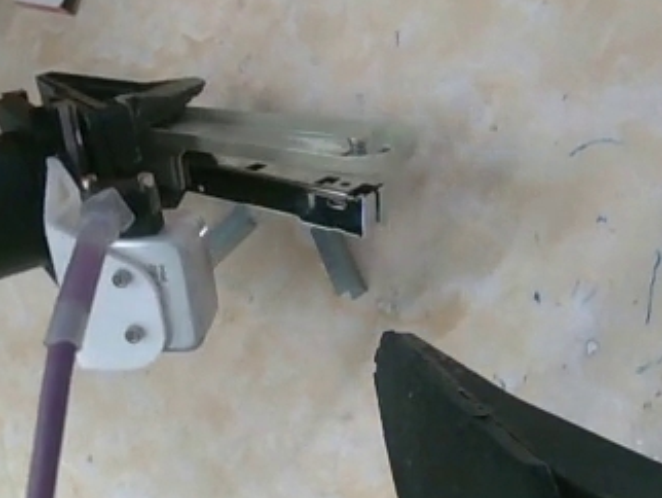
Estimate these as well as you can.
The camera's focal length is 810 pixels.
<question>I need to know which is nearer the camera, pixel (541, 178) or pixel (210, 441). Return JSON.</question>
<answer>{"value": "pixel (541, 178)"}</answer>
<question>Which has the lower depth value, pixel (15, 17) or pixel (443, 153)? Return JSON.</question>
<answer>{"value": "pixel (443, 153)"}</answer>
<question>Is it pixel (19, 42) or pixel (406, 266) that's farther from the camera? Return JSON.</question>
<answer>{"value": "pixel (19, 42)"}</answer>
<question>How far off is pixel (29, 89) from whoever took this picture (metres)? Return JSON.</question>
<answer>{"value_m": 0.53}</answer>
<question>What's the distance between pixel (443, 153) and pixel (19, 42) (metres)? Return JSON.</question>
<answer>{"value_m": 0.36}</answer>
